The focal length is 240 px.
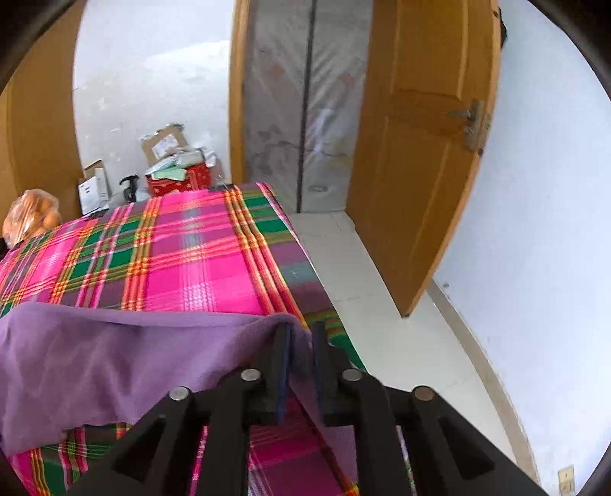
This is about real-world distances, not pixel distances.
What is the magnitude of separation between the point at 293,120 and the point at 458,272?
4.324 ft

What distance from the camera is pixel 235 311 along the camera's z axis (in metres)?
0.20

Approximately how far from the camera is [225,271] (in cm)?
23.5

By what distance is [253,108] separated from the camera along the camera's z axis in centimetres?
116.1

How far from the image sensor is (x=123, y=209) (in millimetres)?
333

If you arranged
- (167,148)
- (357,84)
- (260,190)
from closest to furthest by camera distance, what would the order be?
(260,190) < (167,148) < (357,84)

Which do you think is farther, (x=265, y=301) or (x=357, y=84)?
(x=357, y=84)

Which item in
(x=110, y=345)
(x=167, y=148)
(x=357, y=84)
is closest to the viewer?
(x=110, y=345)

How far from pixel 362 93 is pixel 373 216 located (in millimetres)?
884

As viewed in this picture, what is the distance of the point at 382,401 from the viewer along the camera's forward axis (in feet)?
0.20

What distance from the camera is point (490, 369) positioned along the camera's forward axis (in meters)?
0.74

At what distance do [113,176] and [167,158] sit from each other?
0.47 meters

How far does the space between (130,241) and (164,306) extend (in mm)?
152

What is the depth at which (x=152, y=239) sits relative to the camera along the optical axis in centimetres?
26.8

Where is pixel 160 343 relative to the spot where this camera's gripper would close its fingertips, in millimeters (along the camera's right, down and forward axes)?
(-110, 22, 20)

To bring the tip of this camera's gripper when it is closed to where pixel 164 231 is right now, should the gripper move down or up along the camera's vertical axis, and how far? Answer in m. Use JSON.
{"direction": "up", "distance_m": 0.087}

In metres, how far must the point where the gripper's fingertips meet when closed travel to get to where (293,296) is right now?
0.09

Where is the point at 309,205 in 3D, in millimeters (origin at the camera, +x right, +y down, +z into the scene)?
(47, -470, 1732)

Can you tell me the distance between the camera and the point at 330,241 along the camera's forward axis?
4.966 feet

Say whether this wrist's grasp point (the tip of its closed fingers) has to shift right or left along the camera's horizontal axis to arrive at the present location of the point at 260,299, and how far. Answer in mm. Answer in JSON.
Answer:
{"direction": "left", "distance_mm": 40}

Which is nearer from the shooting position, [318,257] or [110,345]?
[110,345]

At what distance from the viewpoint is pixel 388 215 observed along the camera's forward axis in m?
1.16

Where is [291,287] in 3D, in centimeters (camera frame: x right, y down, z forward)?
(-1.1, 1.9, 22.5)

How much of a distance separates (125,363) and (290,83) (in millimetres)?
1560

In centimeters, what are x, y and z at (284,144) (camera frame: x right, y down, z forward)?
(-12.4, -80.5, 137.9)

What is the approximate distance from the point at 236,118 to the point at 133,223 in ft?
3.17

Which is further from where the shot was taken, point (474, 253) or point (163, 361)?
point (474, 253)
